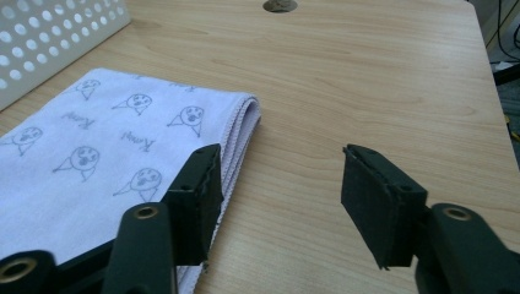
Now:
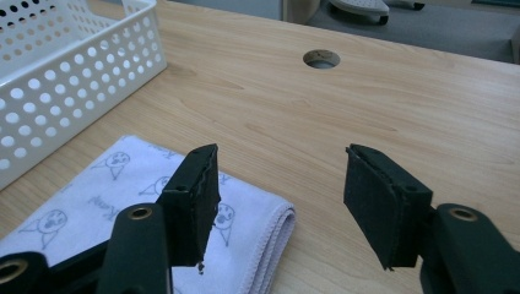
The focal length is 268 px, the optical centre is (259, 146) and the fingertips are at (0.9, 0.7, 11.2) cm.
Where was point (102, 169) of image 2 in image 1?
[73, 93]
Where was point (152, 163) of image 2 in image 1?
[122, 84]
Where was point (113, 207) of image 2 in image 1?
[87, 119]
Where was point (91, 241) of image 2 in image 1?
[68, 146]
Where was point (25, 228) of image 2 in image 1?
[1, 142]
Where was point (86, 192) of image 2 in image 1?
[60, 111]
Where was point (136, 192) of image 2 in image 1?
[109, 107]
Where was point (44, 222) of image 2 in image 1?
[19, 137]
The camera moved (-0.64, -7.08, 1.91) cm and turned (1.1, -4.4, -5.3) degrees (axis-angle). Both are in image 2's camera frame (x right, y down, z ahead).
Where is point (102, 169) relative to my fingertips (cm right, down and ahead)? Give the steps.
Same point in image 1: (73, 93)
Lens distortion: small
With the camera's turn undone = (73, 93) rotated by (-1.1, 4.4, 5.3) degrees = (108, 86)
Disparity in y = 86 - 169 = -83 px
Pixels from centre = 86 - 146 = -60 px
Depth = (focal length · move down - pixels from centre · move ahead) / disparity = (268 · (-7.08) - (-60) · 1.91) / (-83) = (-1897.44 - (-114.6)) / (-83) = -1782.84 / (-83) = 21.5 cm
Right of the camera ≈ -12.8 cm
Down from the camera ≈ 1.9 cm
Offset = (right, down, depth) - fingertips = (-12.8, 1.9, 21.5) - (0.9, 0.7, 11.2) = (-13.7, 1.2, 10.3) cm
Would closing now pinch that exact spot? no
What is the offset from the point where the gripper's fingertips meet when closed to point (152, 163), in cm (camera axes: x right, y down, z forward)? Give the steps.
Same point in image 1: (122, 84)
Lens distortion: small
With the camera's turn undone = (122, 84) rotated by (-1.1, 4.4, 5.3) degrees = (153, 80)
Disparity in y = 80 - 163 = -83 px
Pixels from centre = 80 - 146 = -66 px
Depth = (focal length · move down - pixels from centre · move ahead) / disparity = (268 · (-7.08) - (-66) · 1.91) / (-83) = (-1897.44 - (-126.06)) / (-83) = -1771.38 / (-83) = 21.3 cm
Right of the camera = (x - centre x) · depth / focal length = (152 - 259) · 21.3 / 268 = -8.5 cm
Down from the camera = (y - centre y) · depth / focal length = (163 - 146) · 21.3 / 268 = 1.4 cm
Offset = (right, down, depth) - fingertips = (-8.5, 1.4, 21.3) - (0.9, 0.7, 11.2) = (-9.4, 0.7, 10.1) cm
Would closing now pinch that exact spot? no
